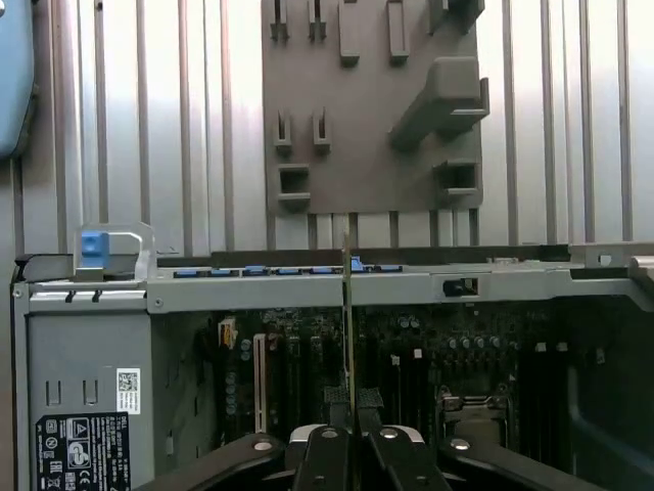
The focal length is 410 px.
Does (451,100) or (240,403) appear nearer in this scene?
(451,100)

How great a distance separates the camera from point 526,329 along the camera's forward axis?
380mm

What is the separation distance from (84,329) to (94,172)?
8.65 inches

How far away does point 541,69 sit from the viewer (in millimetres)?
402

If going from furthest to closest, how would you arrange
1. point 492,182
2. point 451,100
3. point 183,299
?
point 492,182
point 451,100
point 183,299

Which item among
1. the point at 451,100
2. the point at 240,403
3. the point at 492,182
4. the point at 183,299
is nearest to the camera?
the point at 183,299

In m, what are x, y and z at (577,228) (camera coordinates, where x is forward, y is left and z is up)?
(0.403, -0.254, 0.023)

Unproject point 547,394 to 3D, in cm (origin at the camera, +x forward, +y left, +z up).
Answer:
(38.0, -21.0, -13.5)

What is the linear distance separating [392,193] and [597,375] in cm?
23.9

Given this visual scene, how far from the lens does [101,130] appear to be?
38.3cm

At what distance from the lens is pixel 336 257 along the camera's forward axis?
0.377 metres

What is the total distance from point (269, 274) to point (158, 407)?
100 millimetres

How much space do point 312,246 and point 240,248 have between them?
2.70 inches

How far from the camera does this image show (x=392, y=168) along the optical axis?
1.272ft

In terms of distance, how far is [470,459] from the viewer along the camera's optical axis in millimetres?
100

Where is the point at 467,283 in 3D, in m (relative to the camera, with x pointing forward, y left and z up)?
(0.226, -0.079, -0.018)

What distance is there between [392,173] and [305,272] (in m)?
0.183

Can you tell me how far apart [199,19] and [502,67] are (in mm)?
301

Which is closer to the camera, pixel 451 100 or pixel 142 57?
pixel 451 100

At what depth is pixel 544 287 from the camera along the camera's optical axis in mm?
227

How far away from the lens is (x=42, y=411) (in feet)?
0.719

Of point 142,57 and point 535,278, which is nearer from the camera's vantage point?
point 535,278

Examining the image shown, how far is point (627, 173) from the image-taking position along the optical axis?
15.94 inches
